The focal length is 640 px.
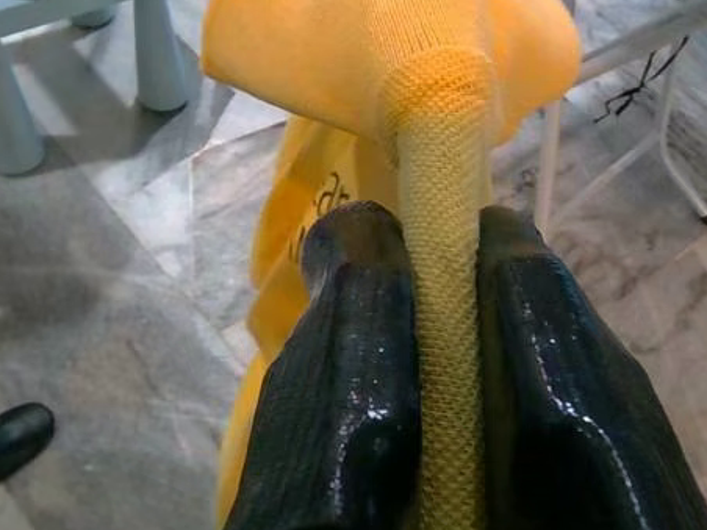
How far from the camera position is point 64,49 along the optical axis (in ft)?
3.693

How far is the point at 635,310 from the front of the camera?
110.2 centimetres

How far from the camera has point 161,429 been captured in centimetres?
85.7

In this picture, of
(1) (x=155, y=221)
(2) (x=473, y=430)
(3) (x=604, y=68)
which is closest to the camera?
(2) (x=473, y=430)

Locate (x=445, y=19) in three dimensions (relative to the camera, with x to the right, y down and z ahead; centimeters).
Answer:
(1.3, -3.5, 8.7)

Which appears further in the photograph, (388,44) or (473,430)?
(388,44)

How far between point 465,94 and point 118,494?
84.9 centimetres

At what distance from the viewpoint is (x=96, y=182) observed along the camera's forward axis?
100.9 centimetres

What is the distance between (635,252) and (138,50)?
0.946m

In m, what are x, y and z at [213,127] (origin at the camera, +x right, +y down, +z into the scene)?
(-0.244, -0.241, 1.106)

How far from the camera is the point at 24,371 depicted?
0.859 metres

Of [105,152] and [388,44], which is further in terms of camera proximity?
[105,152]

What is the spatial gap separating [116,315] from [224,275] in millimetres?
160

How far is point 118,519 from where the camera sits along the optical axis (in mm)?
801

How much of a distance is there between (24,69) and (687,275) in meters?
1.247

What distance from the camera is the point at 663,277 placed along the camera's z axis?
1.156 m

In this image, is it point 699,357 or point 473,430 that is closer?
point 473,430

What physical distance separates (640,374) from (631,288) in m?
1.167

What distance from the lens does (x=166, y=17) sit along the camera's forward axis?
0.970 m

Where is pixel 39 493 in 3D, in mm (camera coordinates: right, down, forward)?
(-375, 272, 799)

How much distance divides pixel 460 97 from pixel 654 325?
3.755ft

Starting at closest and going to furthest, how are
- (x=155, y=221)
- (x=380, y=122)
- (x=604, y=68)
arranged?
1. (x=380, y=122)
2. (x=604, y=68)
3. (x=155, y=221)

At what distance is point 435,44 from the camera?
0.085 meters
